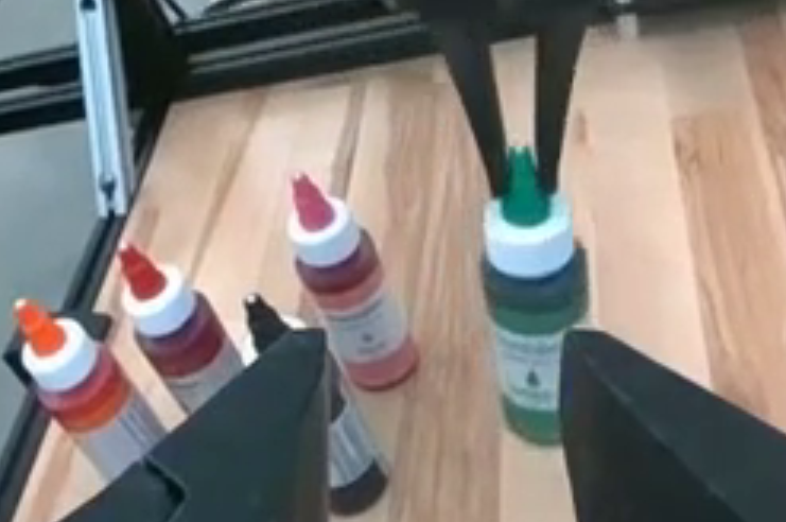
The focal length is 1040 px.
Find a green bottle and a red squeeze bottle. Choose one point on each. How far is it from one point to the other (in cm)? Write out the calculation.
Green bottle: pixel (539, 281), depth ≈ 31.9 cm
Red squeeze bottle: pixel (176, 329), depth ≈ 42.5 cm
Offset in the image plane ≈ 13.2 cm
Depth offset = 42.5 − 31.9 = 10.6 cm
Total distance = √(offset in the image plane² + depth offset²) = √(13.2² + 10.6²) = 16.9 cm
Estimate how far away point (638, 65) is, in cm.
58.9
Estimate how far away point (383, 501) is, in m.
0.431
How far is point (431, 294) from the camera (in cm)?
50.9
